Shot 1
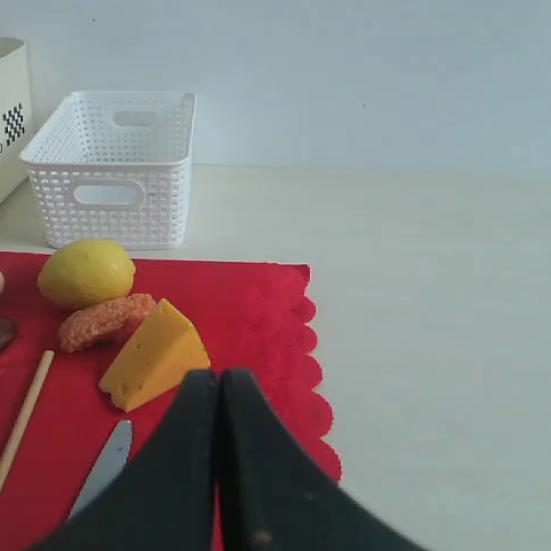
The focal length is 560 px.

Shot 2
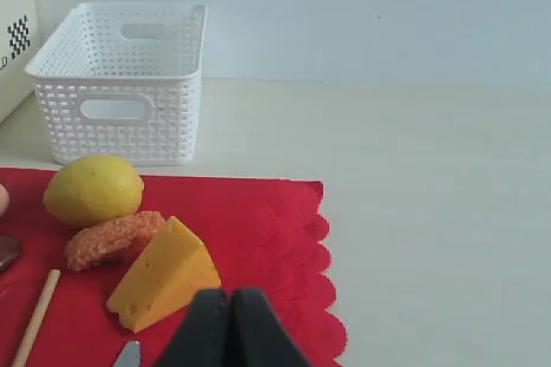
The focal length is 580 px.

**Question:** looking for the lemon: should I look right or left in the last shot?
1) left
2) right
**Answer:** 1

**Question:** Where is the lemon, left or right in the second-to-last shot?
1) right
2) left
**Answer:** 2

